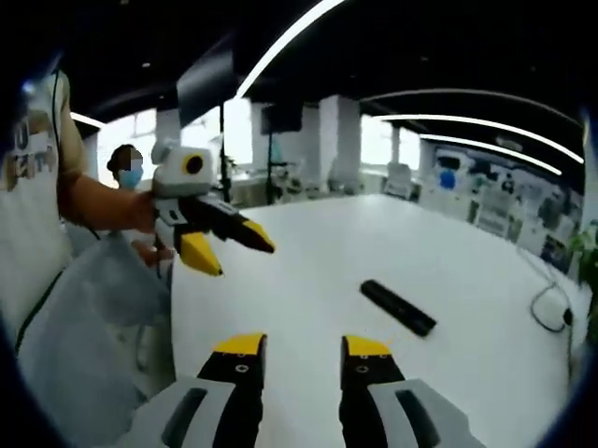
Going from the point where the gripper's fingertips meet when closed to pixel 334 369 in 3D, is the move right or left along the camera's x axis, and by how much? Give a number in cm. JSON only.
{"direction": "right", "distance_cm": 2.9}

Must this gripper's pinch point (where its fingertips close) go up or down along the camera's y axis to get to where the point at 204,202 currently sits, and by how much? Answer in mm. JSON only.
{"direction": "up", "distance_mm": 102}

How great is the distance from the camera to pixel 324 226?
637 millimetres

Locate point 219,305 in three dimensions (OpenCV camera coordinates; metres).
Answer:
(-0.134, 0.109, 0.293)

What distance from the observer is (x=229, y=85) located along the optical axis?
59.1 cm

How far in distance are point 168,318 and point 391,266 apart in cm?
46.6

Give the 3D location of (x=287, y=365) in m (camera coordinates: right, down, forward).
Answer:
(-0.016, 0.151, 0.203)

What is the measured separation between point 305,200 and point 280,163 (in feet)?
1.858

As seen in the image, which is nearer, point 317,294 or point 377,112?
point 317,294

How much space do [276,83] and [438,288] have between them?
4.083 metres

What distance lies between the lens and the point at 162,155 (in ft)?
0.588

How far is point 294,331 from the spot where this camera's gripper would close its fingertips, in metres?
0.147

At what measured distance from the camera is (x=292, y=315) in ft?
0.935

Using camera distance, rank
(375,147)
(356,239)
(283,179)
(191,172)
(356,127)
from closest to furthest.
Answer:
(191,172), (356,239), (283,179), (356,127), (375,147)

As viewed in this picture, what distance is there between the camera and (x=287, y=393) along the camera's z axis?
0.545 feet

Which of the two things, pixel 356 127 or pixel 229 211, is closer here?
pixel 229 211

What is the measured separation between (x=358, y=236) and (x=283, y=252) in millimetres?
232

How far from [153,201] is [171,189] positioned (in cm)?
2.6

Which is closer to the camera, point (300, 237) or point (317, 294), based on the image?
point (317, 294)

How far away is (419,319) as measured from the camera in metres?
0.240

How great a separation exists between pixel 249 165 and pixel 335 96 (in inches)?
90.65

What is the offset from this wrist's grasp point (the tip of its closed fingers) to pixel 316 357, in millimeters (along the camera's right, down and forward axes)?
(8, 91, 87)

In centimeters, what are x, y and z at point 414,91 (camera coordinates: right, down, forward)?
(230.9, -300.2, 267.5)

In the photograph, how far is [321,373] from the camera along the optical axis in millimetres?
191

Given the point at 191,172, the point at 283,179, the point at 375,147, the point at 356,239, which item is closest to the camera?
the point at 191,172

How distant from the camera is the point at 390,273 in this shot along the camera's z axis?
382 mm

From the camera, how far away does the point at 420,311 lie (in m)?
0.255
